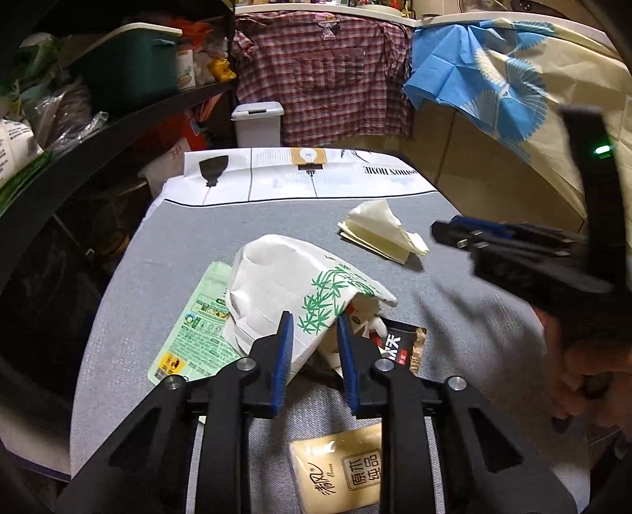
> I'd like the distance from the camera to the grey table at (237, 222). Give it in mm.
287
> I'd like the distance from the camera to the plaid shirt at (328, 75). Give it in mm.
836
> I'd like the distance from the camera to the crumpled cream napkin at (381, 231). Give it in mm.
246
> I'd like the distance from the camera to the black snack packet at (399, 344). Give it in mm.
175
> I'd like the distance from the camera to pixel (338, 463). Give it in mm.
97
> I'd like the distance from the camera to the white lidded bin at (258, 123). Give it in mm.
767
